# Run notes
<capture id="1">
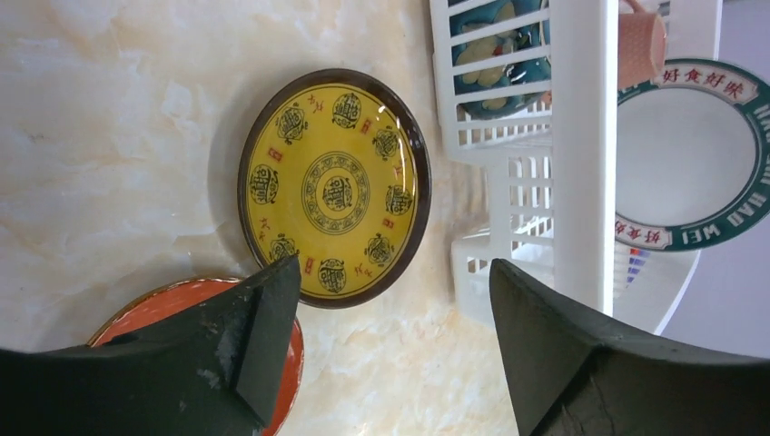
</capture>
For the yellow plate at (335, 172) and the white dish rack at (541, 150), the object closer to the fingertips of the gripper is the yellow plate.
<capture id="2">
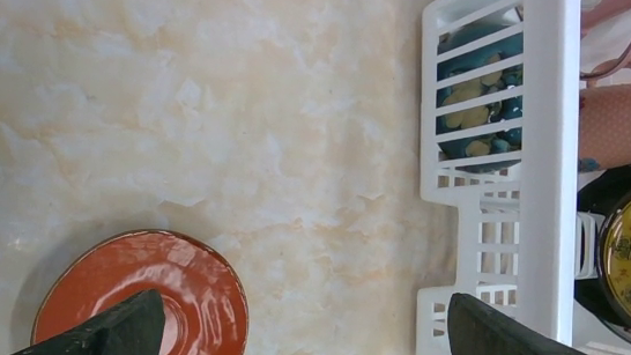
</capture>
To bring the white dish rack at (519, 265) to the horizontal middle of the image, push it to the left.
